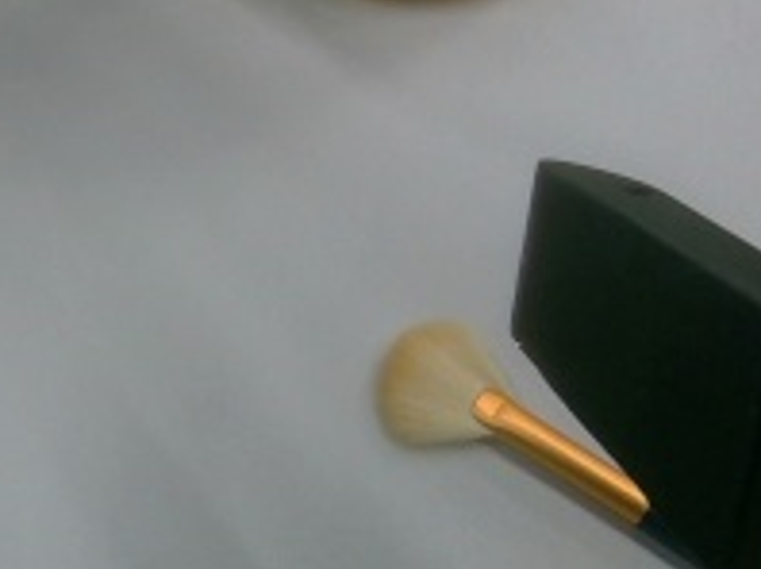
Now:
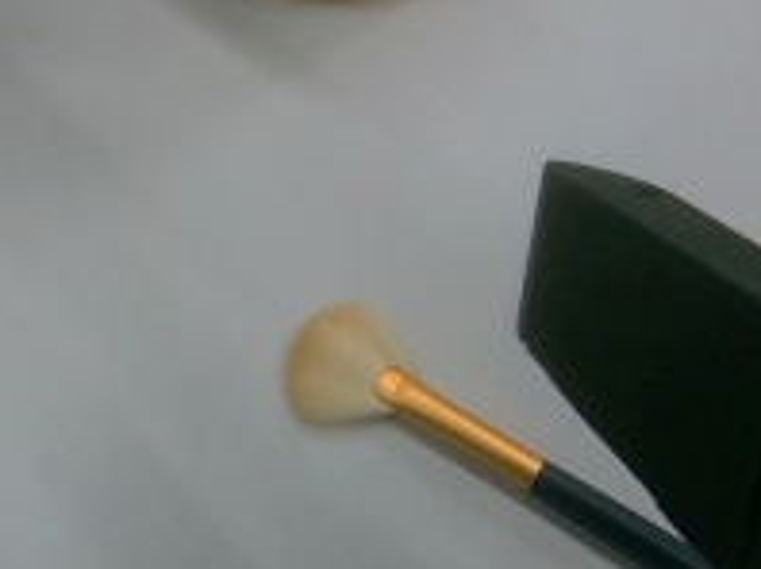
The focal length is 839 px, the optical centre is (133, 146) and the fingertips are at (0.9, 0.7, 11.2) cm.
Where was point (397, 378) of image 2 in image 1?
[496, 401]
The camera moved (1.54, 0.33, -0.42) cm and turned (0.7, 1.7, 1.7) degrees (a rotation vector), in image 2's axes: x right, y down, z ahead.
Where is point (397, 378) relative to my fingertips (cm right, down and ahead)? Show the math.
Match in image 1: (496, 401)
Lens distortion: small
With the camera's turn undone = (496, 401) rotated by (-0.7, -1.7, -1.7) degrees = (476, 399)
Parallax in x = 476 - 397 = 79 px
Pixels from centre = 476 - 133 = 343 px
Depth = (focal length * move right - pixels from centre * move ahead) / parallax = (839 * 1.54 - 343 * (-0.42)) / 79 = (1292.06 - (-144.06)) / 79 = 1436.12 / 79 = 18.2 cm
Right of the camera = (x - centre x) * depth / focal length = (397 - 133) * 18.2 / 839 = 5.7 cm
Down from the camera = (y - centre y) * depth / focal length = (378 - 146) * 18.2 / 839 = 5.0 cm
From the fingertips = (right, down, depth) - fingertips = (5.7, 5.0, 18.2) - (0.9, 0.7, 11.2) = (4.8, 4.3, 7.0) cm
Between the fingers? no
